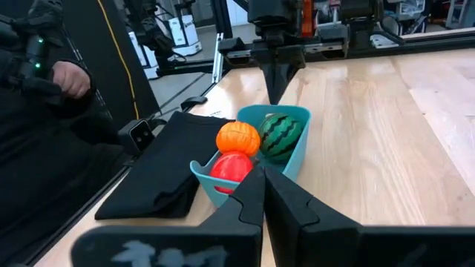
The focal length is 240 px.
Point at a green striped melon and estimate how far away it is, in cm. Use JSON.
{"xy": [280, 128], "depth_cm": 28.5}
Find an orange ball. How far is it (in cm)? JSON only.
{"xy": [238, 138], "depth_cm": 26.5}
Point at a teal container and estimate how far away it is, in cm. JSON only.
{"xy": [253, 113], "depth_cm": 33.3}
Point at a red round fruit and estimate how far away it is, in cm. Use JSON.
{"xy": [231, 169], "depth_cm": 23.8}
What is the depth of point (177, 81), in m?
3.507
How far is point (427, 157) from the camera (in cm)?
27.9
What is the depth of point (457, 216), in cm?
21.3
